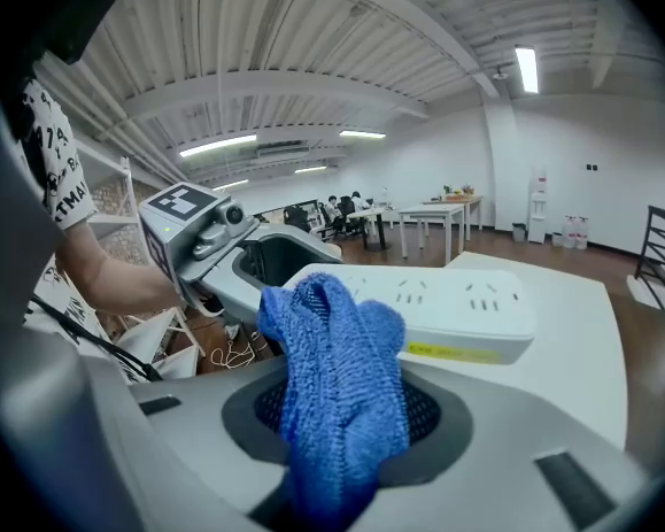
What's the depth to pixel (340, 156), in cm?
519.1 centimetres
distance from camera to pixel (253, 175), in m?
4.939 metres
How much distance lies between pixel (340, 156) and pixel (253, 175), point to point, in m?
2.897 metres
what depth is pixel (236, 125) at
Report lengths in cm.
263.7 centimetres
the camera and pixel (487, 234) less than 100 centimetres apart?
no
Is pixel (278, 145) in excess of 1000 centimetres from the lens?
no
